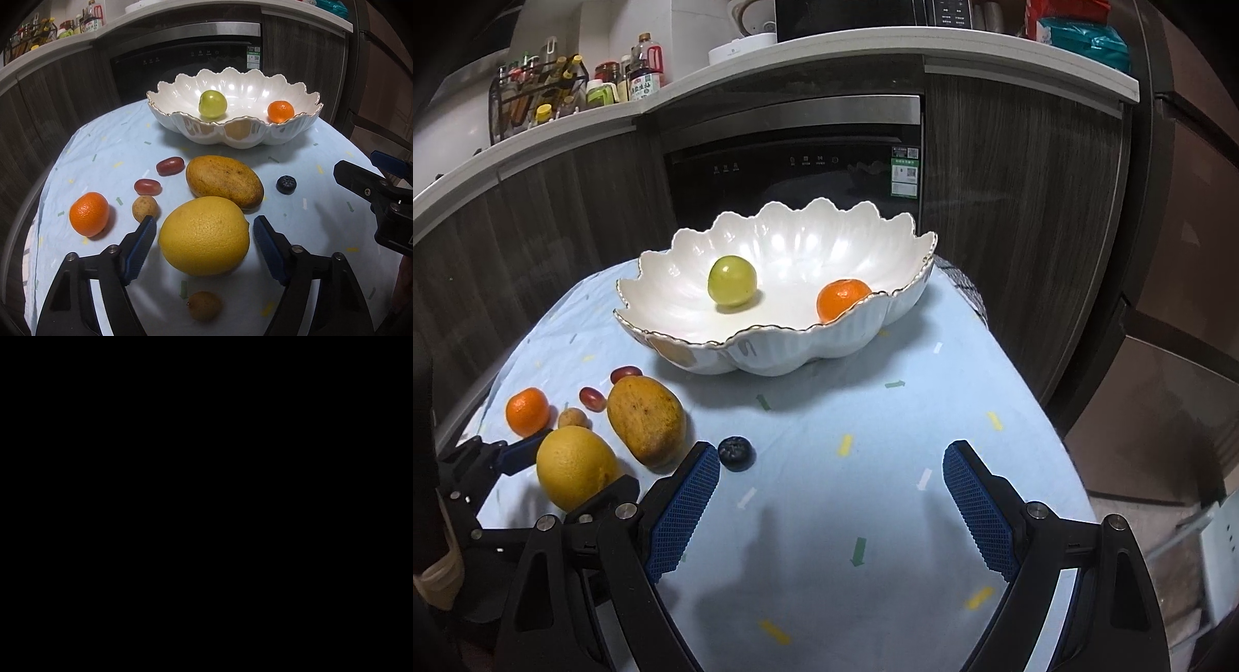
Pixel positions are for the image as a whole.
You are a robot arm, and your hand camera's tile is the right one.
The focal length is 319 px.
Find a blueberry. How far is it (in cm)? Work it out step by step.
Pixel: (737, 454)
Edge pixels: (728, 437), (745, 470)
Span in the image = √((745 - 728)² + (470 - 437)²) = 37 px
Physical span ≈ 2.1 cm
Depth = focal length × physical span / span in the image = 319 × 2.1 / 37 = 18.1 cm
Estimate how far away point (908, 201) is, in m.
0.46
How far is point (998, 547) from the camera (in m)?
0.07
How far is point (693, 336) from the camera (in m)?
0.26
